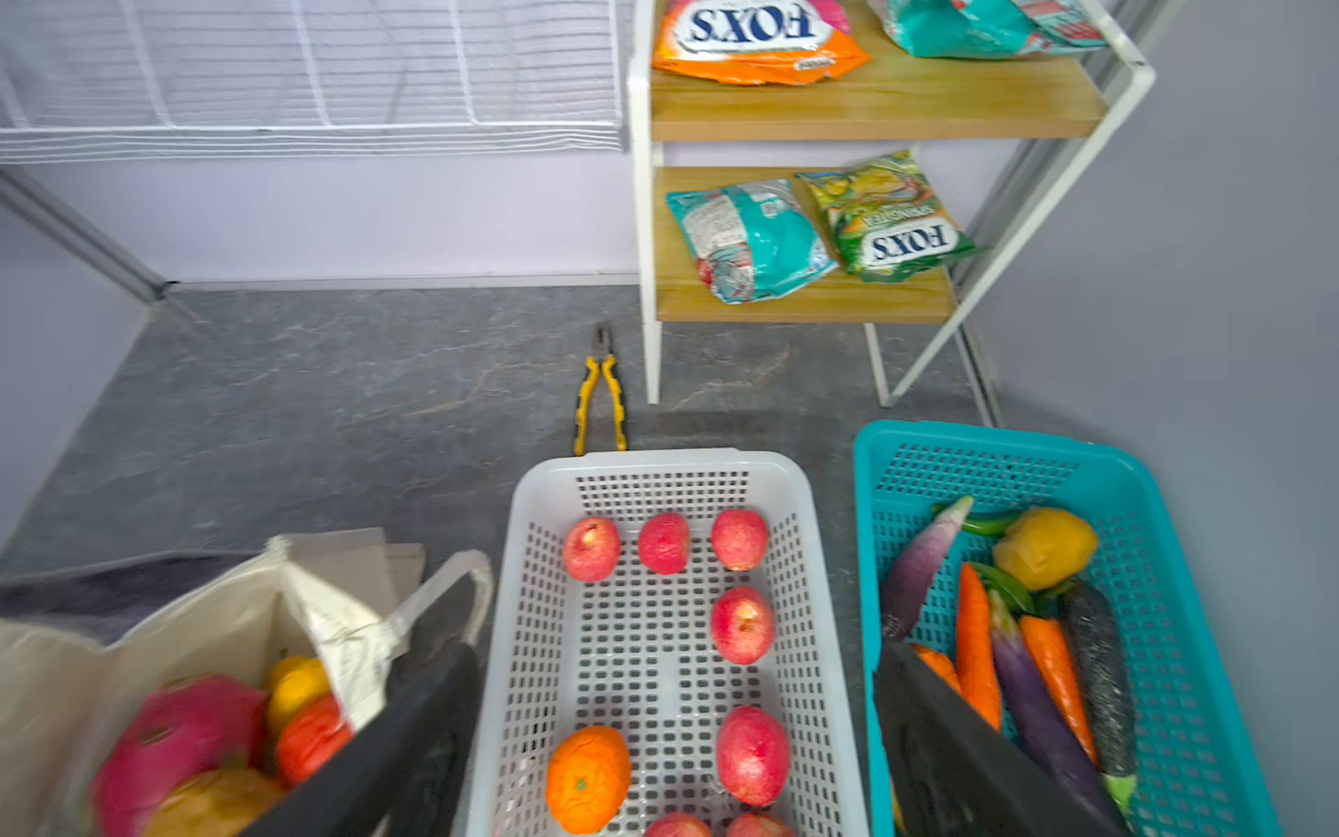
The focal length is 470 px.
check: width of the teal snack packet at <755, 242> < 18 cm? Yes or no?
yes

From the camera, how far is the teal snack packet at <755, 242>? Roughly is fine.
The depth is 43 cm.

